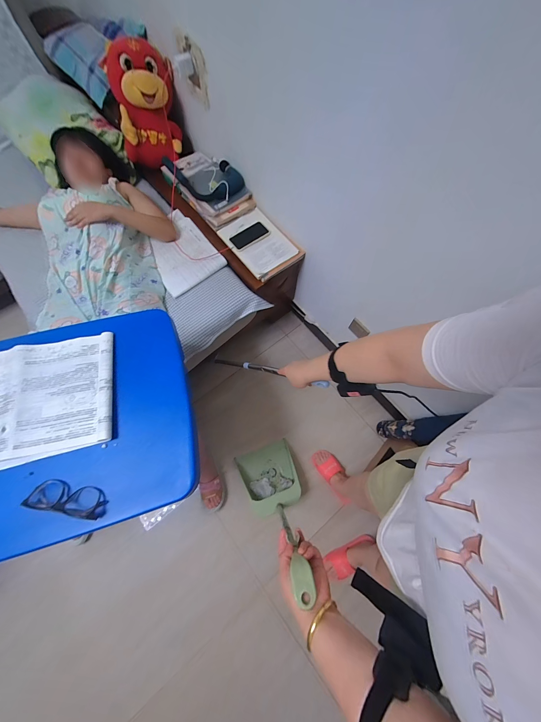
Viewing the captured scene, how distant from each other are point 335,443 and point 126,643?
1.142 meters

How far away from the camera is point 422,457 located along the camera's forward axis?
0.994 feet

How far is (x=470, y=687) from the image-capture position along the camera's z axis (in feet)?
0.620

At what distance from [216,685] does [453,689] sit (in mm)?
1384

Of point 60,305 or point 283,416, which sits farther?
point 283,416

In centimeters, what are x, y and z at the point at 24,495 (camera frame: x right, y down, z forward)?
(-49.5, 27.0, 50.8)

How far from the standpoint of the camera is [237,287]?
3.455 ft

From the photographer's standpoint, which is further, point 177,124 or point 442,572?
point 177,124

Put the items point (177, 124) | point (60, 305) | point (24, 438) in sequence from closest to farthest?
point (24, 438) < point (60, 305) < point (177, 124)

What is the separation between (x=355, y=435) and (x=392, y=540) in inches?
36.03

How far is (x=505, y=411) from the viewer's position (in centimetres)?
21.3

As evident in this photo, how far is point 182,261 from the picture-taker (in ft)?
3.561

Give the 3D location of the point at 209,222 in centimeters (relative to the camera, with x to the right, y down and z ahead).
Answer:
(-26.9, -61.3, 111.5)

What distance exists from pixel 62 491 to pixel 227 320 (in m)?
0.714

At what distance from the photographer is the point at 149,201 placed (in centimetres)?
118.2

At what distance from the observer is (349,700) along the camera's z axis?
28.0 centimetres

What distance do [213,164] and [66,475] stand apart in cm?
138.6

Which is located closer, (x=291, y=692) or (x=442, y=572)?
(x=442, y=572)

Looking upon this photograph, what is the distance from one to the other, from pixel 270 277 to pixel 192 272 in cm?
32.7

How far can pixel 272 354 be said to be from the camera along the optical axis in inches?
53.60

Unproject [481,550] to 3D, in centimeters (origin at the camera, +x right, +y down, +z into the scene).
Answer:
(17.1, 15.4, 20.5)

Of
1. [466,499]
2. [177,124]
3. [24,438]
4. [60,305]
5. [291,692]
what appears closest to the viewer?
[466,499]

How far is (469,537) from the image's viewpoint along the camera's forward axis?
215 millimetres
